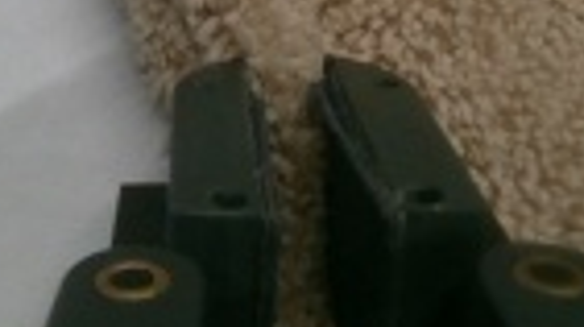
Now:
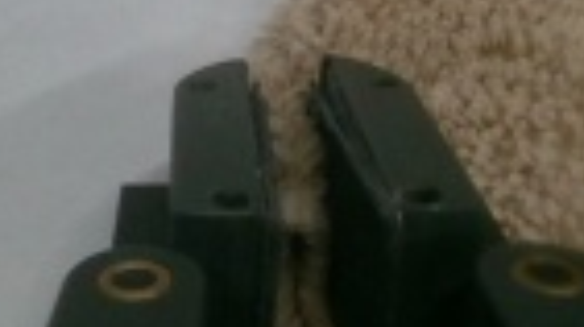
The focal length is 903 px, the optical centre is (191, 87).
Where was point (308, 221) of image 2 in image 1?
moved
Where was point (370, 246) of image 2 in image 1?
on the gripper
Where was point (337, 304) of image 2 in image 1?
on the gripper
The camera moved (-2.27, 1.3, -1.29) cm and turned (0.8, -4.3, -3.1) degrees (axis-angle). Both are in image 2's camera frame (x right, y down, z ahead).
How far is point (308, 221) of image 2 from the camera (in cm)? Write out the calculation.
Match in image 1: it moved, so can't triangulate
Depth by eye ≈ 9.4 cm
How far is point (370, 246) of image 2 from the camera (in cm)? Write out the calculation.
Match in image 1: it moves with the camera, so can't triangulate
Depth by eye ≈ 7.7 cm
